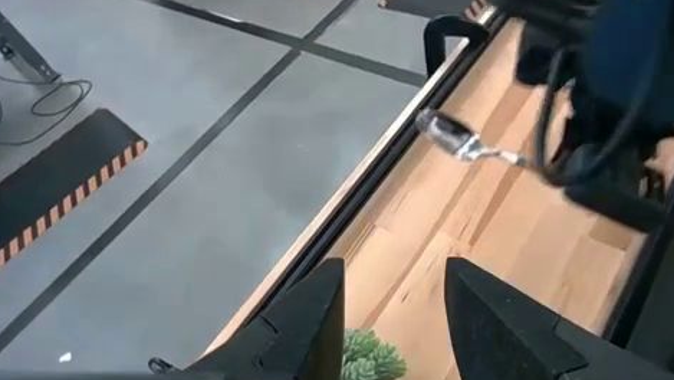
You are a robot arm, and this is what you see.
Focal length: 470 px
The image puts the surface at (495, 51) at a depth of 0.7 m.
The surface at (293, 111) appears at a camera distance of 2.1 m.
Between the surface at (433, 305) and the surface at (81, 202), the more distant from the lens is the surface at (81, 202).
